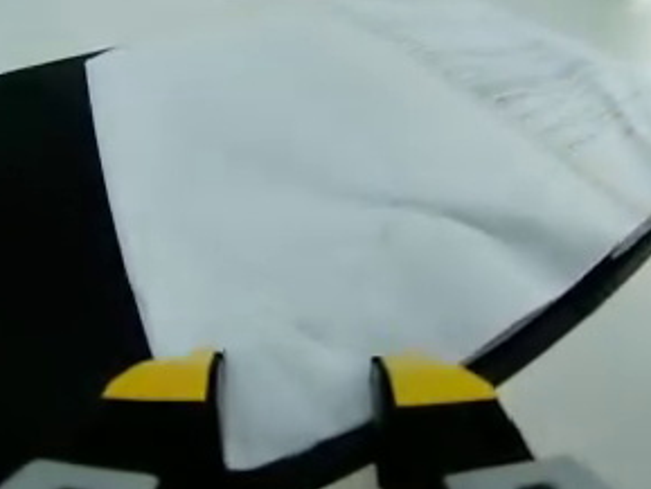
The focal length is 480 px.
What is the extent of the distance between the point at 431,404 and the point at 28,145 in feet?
0.732

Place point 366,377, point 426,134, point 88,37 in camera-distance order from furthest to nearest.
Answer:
point 88,37 > point 426,134 > point 366,377

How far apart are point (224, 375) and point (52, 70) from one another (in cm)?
26.5

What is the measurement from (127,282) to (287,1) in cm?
35.1

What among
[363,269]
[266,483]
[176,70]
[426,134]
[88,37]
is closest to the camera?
[266,483]

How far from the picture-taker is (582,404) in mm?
124

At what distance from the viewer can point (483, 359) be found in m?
0.137

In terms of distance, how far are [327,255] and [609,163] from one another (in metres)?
0.147

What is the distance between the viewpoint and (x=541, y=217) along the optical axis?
174 millimetres

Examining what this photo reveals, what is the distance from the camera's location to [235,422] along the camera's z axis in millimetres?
119

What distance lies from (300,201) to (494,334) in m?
0.088

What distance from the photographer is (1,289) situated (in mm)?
141

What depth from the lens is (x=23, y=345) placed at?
0.416 ft

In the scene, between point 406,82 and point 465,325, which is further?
point 406,82

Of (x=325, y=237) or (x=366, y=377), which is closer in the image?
(x=366, y=377)

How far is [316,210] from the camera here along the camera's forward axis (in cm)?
17.8

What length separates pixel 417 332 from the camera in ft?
0.461

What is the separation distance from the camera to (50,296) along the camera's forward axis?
0.467 ft

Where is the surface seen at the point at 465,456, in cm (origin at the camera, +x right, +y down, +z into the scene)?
(2.3, 3.7, 7.2)

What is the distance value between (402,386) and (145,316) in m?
0.084

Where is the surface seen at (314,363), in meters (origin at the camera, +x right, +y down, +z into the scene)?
(-0.003, 0.034, 0.133)

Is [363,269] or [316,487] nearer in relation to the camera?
[316,487]

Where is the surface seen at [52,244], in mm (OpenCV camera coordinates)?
(-103, 4, 160)
